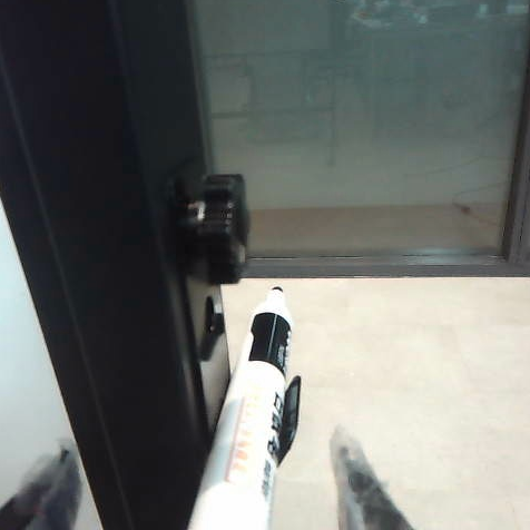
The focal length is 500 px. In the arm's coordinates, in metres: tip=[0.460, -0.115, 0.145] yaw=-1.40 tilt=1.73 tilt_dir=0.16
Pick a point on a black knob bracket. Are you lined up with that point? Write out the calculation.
Black knob bracket: at (215, 224)
Going straight down, the gripper lands at: (209, 483)
Gap right in the picture ≈ 0.004 m
Gap up in the picture ≈ 0.017 m
Picture right, in the arm's axes = (cos(yaw), sin(yaw)) = (cos(-1.40), sin(-1.40)) = (0.170, -0.985)
Picture up, in the arm's axes = (-sin(yaw), cos(yaw)) = (0.985, 0.170)
Move = gap right × picture right + gap up × picture up = 0.004 × (0.170, -0.985) + 0.017 × (0.985, 0.170) = (0.017, -0.001) m
Target = tip + move = (0.460, -0.115) + (0.017, -0.001) = (0.477, -0.116) m
Length of the move = √(0.017² + (-0.001)²) = 0.017 m
Lined up (within 0.02 m)? 0.017 < 0.02, so yes
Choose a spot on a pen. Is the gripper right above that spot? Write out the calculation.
Pen: at (253, 431)
Going straight down, the gripper lands at: (209, 483)
Gap right in the picture ≈ 0.007 m
Gap up in the picture ≈ 0.014 m
Picture right, in the arm's axes = (cos(yaw), sin(yaw)) = (cos(-1.40), sin(-1.40)) = (0.170, -0.985)
Picture up, in the arm's axes = (-sin(yaw), cos(yaw)) = (0.985, 0.170)
Move = gap right × picture right + gap up × picture up = 0.007 × (0.170, -0.985) + 0.014 × (0.985, 0.170) = (0.015, -0.005) m
Target = tip + move = (0.460, -0.115) + (0.015, -0.005) = (0.475, -0.120) m
Length of the move = √(0.015² + (-0.005)²) = 0.016 m
Lined up (within 0.02 m)? 0.016 < 0.02, so yes
